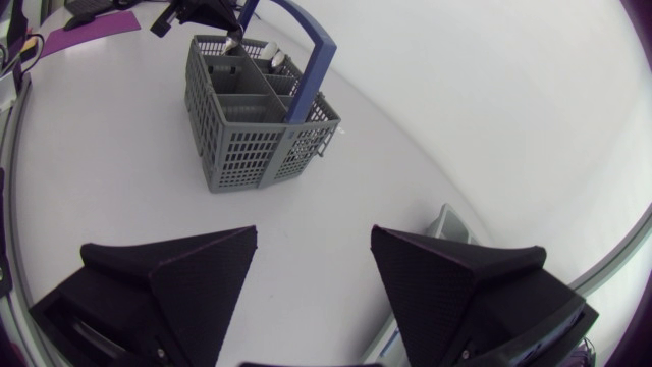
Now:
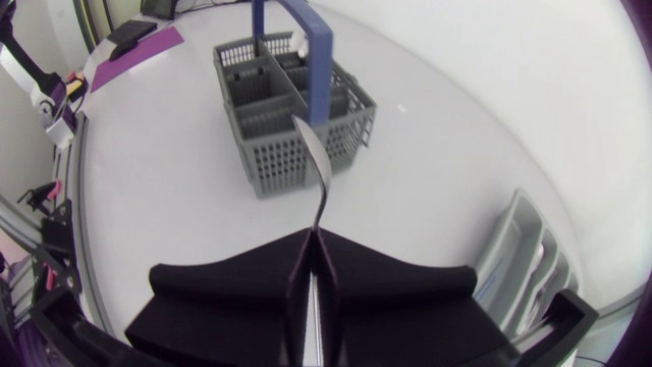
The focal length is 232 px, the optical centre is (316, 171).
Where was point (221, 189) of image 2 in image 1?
[173, 179]
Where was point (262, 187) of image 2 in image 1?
[221, 179]
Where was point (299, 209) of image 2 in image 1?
[249, 208]
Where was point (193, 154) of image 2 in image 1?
[143, 140]
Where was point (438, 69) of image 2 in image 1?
[372, 102]
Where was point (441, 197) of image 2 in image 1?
[377, 209]
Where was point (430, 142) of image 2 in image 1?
[365, 162]
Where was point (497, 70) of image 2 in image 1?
[428, 108]
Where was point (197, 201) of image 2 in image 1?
[146, 189]
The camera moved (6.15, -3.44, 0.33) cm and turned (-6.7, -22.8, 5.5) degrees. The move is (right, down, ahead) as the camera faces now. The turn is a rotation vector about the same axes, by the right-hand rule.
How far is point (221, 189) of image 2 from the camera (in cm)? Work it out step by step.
Match in image 1: (173, 179)
Lens distortion: too large to triangulate
Estimated depth ≈ 29.8 cm
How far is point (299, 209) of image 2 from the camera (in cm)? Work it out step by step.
Match in image 1: (249, 208)
Lens distortion: small
With the camera's turn undone = (249, 208) rotated by (6.7, 22.8, -5.5) degrees = (346, 181)
Shift in x = 346 - 299 = 47 px
Pixels from centre = 346 - 316 = 30 px
Depth = (focal length · move right - pixels from centre · move ahead) / shift = (232 · 6.15 - 30 · 0.33) / 47 = (1426.8 - 9.9) / 47 = 1416.9 / 47 = 30.1 cm
